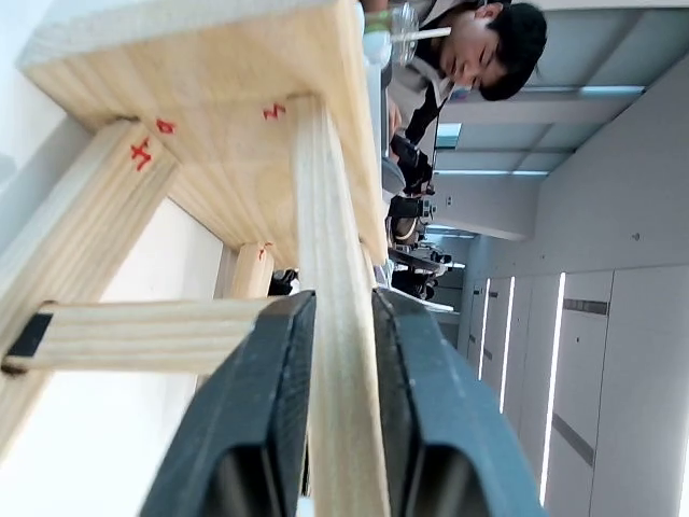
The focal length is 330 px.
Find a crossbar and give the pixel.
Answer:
[139, 335]

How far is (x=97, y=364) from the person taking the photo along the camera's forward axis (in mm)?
141

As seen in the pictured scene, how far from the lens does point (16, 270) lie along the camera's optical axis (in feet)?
0.458

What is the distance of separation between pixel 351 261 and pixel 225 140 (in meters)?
0.127

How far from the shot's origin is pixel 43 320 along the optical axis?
0.475ft

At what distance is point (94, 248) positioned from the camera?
17.0 centimetres

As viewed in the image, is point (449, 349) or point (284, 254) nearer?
point (449, 349)

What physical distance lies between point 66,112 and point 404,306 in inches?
8.63

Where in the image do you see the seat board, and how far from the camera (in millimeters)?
(206, 65), 148 millimeters

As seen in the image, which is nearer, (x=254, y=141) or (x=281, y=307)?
(x=281, y=307)

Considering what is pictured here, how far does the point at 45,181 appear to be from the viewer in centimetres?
16.8

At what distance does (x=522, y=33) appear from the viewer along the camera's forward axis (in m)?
0.885

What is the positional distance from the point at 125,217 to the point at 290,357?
0.564 ft

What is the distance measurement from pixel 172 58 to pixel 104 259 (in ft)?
0.351

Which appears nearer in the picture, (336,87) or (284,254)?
(336,87)

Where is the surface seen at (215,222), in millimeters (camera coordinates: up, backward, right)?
(53, -308, -121)

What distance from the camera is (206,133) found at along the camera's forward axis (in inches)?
7.60

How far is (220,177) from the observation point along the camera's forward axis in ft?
0.782

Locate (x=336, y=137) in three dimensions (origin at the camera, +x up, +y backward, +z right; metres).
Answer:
(0.071, -0.165, -0.004)
